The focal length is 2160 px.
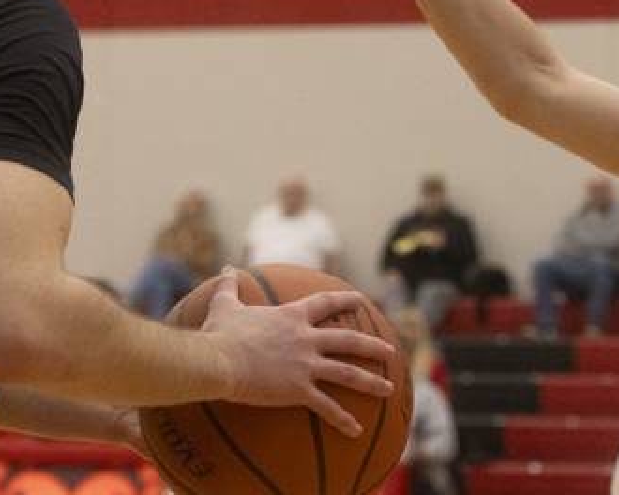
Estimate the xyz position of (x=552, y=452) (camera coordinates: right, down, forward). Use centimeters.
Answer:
(158, 133, 1398)

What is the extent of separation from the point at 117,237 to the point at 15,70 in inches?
611

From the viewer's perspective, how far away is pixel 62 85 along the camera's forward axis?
2.39m

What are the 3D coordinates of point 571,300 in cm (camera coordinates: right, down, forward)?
(193, 40, 1586)

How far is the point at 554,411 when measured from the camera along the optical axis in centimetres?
1445

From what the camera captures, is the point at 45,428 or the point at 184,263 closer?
the point at 45,428

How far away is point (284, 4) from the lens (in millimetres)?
17332

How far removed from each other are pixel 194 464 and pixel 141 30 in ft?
49.5

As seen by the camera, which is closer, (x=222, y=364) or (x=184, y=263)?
(x=222, y=364)

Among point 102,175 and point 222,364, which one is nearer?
point 222,364

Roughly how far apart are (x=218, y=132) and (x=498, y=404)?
413 centimetres

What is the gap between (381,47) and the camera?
17.0 metres

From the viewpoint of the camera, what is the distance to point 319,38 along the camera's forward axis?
56.5ft

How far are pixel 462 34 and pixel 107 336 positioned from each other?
1.54 m

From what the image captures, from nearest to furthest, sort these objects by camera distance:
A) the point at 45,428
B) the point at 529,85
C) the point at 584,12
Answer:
the point at 45,428
the point at 529,85
the point at 584,12

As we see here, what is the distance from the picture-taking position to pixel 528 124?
3705 mm

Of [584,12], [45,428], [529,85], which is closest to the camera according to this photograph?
[45,428]

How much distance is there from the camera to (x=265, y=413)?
275cm

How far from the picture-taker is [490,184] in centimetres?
1667

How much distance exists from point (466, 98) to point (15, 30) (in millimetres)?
14408

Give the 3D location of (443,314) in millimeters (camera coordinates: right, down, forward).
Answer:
(982, 489, 15805)

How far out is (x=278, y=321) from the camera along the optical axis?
2581 mm

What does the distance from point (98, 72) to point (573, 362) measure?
17.0 feet
